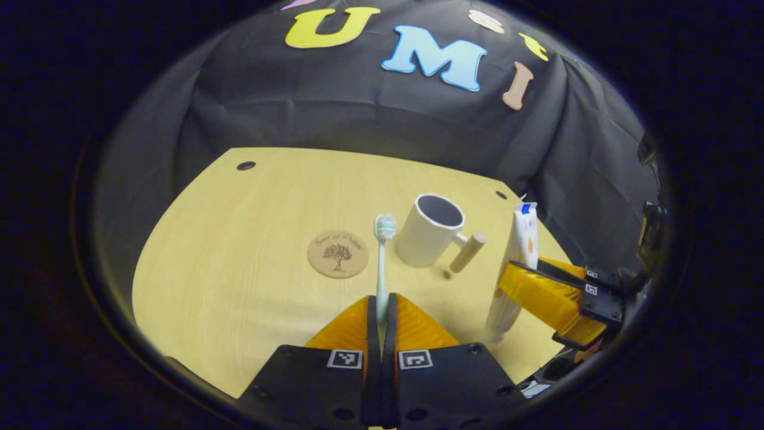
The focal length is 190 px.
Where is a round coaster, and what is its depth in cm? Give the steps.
Pixel: (338, 249)
Opposite edges: (307, 254), (368, 254)
Size in the image = 368 − 307 = 61 px
True size ≈ 10.0 cm
Distance from the camera = focal length × true size ÷ size in the image = 190 × 10.0 ÷ 61 = 31.1 cm
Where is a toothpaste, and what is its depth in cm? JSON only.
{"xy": [521, 251], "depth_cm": 13.2}
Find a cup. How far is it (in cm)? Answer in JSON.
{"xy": [433, 224], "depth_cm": 25.2}
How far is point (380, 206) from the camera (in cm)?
43.3
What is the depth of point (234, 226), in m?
0.280
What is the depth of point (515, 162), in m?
0.770
